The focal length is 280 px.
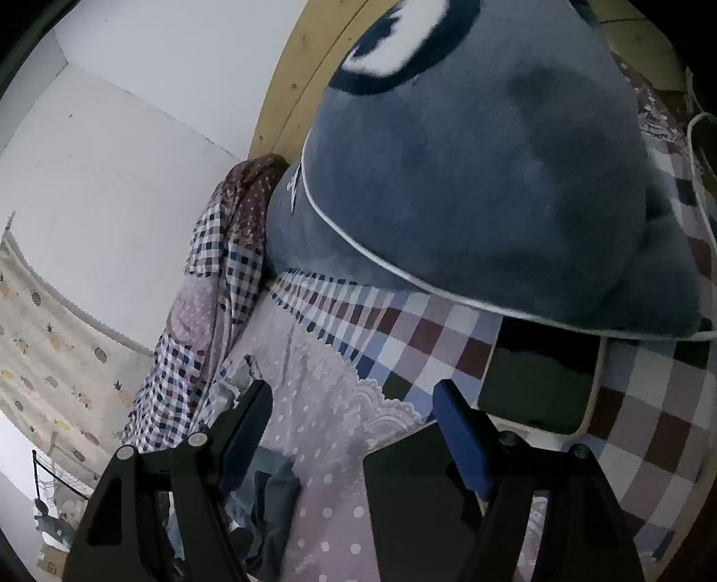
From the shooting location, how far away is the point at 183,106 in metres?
0.82

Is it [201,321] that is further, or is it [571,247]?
[201,321]

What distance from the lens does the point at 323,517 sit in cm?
18.6

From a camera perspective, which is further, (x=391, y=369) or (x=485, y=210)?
(x=391, y=369)

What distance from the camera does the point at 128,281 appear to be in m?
1.00

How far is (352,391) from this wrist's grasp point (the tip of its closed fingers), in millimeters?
135

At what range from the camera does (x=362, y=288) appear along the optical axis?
0.36 metres

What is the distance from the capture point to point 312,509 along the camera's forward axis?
0.657 feet

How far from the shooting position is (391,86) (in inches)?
4.18

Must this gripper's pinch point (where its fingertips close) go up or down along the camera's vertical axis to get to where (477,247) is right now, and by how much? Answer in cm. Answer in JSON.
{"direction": "up", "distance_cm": 6.6}

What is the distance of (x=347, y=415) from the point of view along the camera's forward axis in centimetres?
24.4

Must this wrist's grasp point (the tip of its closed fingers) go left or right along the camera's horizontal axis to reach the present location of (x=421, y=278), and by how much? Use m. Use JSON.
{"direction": "right", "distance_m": 0.042}

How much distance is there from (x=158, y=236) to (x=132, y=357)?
2.050ft

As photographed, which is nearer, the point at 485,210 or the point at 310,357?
the point at 485,210

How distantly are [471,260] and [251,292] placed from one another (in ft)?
2.74

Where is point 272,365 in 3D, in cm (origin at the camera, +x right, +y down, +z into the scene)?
(-15.5, 10.7, 50.2)

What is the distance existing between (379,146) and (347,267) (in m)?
0.16

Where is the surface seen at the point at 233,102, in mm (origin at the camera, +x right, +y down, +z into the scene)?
(-431, -740, 706)

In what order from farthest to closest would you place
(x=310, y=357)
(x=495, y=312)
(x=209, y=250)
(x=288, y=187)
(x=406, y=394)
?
(x=209, y=250), (x=288, y=187), (x=310, y=357), (x=406, y=394), (x=495, y=312)

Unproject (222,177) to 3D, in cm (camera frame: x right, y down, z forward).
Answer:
(-64.9, -65.3, 113.8)

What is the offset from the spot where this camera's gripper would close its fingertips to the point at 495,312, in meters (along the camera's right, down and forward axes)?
(0.080, -0.035, 0.015)

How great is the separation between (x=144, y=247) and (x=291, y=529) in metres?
1.35

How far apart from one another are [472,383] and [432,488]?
7.6 cm

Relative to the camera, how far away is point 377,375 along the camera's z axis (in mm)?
241

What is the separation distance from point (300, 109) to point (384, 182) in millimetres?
610

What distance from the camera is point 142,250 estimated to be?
101.3cm

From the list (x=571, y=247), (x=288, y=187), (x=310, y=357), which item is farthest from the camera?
(x=288, y=187)
